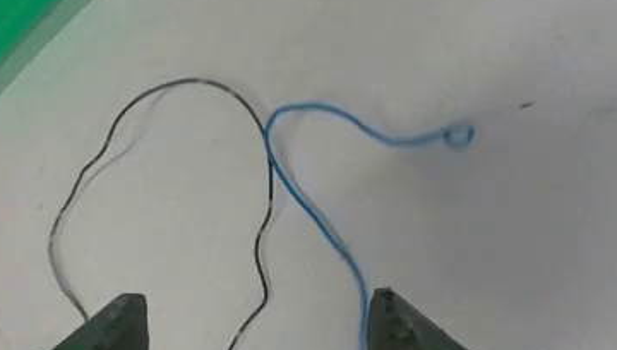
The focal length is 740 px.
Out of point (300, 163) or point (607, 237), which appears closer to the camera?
point (607, 237)

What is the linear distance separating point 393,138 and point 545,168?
5.2 cm

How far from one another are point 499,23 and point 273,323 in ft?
0.458

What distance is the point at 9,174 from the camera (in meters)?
0.336

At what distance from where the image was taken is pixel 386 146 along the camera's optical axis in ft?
0.863

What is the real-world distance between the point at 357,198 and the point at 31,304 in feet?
0.573

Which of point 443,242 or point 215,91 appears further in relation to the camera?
point 215,91

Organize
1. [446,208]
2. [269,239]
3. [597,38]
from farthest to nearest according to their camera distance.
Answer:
[269,239]
[446,208]
[597,38]

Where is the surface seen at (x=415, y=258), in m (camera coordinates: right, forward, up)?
(0.037, 0.264, -0.030)

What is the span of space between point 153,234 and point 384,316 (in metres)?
0.200

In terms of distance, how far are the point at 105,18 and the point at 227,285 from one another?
0.122m

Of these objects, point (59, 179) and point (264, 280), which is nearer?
point (264, 280)

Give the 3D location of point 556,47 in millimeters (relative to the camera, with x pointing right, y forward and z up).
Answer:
(77, 238, 40)

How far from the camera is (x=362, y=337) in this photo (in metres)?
0.275

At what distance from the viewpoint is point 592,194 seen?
238 mm

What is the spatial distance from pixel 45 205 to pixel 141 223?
0.053 meters

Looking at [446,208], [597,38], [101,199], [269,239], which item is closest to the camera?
[597,38]

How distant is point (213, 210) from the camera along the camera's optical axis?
0.967ft

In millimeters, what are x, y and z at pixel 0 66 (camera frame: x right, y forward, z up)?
(-142, 330, 50)

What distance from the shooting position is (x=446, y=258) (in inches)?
10.21

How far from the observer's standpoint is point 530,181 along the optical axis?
245 mm

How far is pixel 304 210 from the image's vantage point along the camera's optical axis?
27.9 centimetres

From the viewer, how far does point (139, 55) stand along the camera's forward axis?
0.299m
